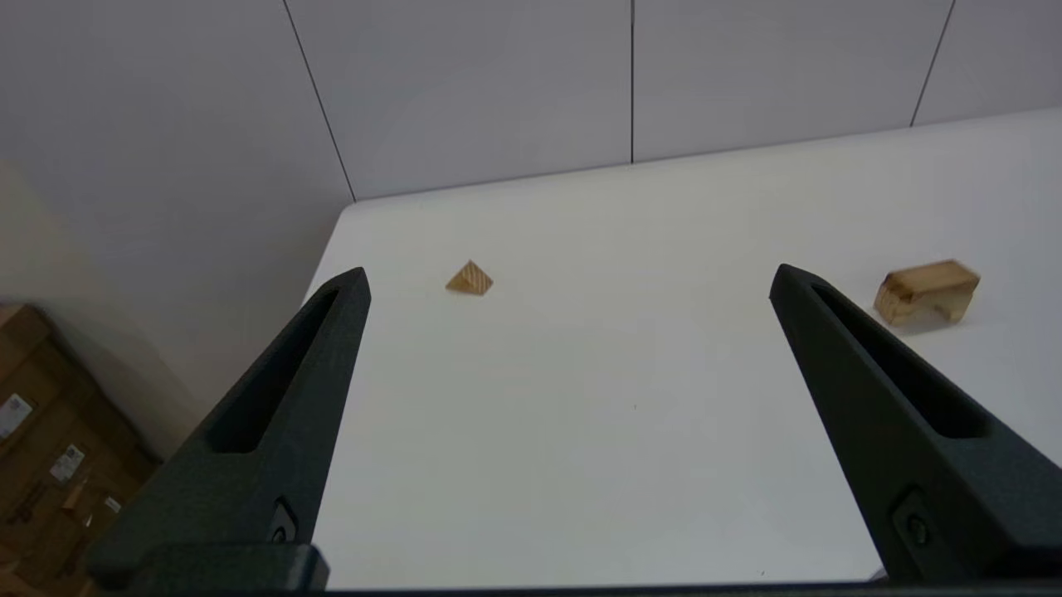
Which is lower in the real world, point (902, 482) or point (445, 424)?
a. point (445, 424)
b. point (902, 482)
a
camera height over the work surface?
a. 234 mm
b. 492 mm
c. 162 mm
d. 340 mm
d
